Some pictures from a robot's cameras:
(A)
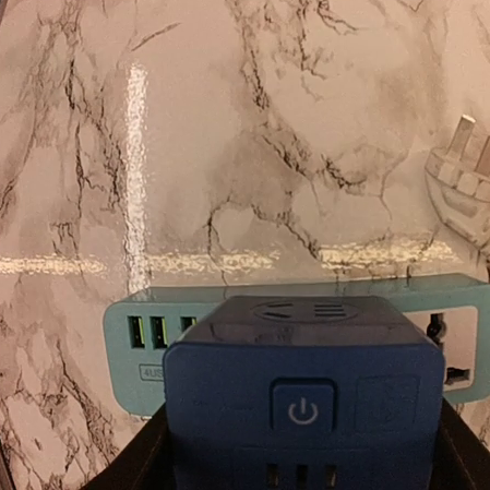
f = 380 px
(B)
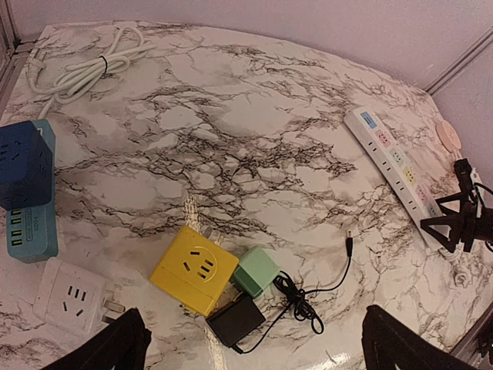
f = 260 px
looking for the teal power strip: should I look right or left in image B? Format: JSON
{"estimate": "left"}
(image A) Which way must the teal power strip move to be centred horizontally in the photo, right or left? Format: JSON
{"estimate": "right"}
